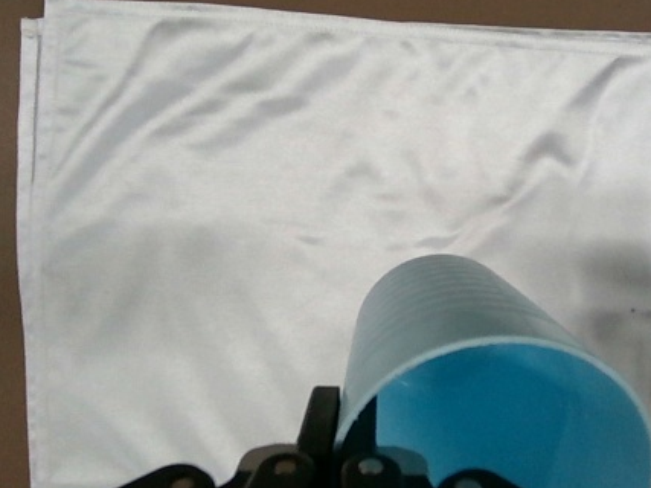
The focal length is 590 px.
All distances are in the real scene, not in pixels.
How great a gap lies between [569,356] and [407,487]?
0.079 m

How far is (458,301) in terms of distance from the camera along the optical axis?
5.78 inches

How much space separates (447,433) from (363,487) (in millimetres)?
96

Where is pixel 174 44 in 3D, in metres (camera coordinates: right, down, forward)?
(-0.101, -0.134, 0.401)

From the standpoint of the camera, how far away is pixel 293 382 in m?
0.437

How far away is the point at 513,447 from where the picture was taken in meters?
0.186

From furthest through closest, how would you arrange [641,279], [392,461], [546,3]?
[641,279], [546,3], [392,461]

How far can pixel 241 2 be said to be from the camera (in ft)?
1.310

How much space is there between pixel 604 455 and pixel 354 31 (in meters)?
0.325

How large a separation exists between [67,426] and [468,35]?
39.5 centimetres

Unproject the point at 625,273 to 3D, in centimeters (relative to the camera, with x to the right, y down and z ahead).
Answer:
(22.6, 2.3, 42.7)

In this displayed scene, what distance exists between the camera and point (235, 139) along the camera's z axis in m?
0.411

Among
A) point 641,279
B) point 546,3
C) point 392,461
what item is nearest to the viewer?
point 392,461

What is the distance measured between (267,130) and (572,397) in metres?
0.291

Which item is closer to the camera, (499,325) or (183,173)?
(499,325)

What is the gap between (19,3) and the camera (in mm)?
400

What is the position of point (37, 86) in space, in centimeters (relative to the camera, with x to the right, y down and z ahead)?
(-19.1, -10.6, 40.5)

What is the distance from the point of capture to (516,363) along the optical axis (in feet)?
0.681

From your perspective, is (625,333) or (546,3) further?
(625,333)

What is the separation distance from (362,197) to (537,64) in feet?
0.516

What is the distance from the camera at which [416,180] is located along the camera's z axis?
0.416 metres

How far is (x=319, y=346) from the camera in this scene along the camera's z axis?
434 mm

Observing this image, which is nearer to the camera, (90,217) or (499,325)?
(499,325)
